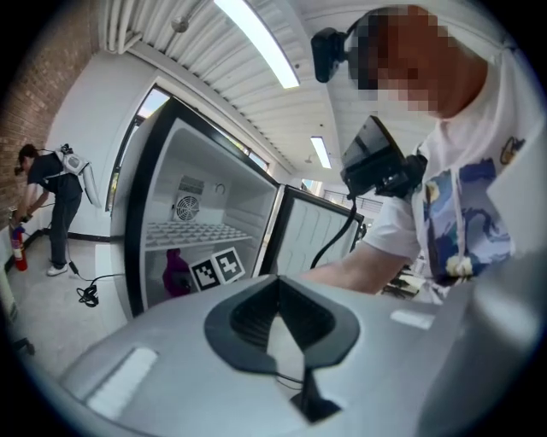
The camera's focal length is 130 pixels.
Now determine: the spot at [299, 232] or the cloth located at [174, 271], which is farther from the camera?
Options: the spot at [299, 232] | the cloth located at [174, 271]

the spot at [299, 232]

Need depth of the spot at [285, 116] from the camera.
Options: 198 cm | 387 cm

198 cm

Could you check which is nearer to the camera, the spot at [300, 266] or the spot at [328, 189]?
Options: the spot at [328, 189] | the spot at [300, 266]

the spot at [300, 266]

